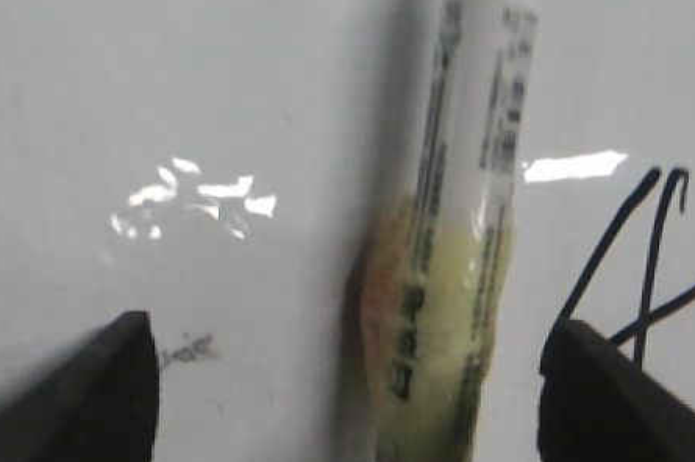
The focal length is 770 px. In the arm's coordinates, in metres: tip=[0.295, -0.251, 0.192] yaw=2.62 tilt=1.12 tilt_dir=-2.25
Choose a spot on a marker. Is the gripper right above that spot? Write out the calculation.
Marker: at (439, 252)
Going straight down, the gripper lands at: (294, 442)
Gap right in the picture ~ 0.009 m
Gap up in the picture ~ 0.016 m
Picture right, in the arm's axes = (cos(yaw), sin(yaw)) = (cos(2.62), sin(2.62)) = (-0.867, 0.498)
Picture up, in the arm's axes = (-sin(yaw), cos(yaw)) = (-0.498, -0.867)
Move = gap right * picture right + gap up * picture up = 0.009 * (-0.867, 0.498) + 0.016 * (-0.498, -0.867) = (-0.016, -0.009) m
New position = tip + move = (0.295, -0.251) + (-0.016, -0.009) = (0.279, -0.260) m
Length of the move = sqrt((-0.016)**2 + (-0.009)**2) = 0.018 m
Lined up (within 0.02 m)? 0.018 < 0.02, so yes
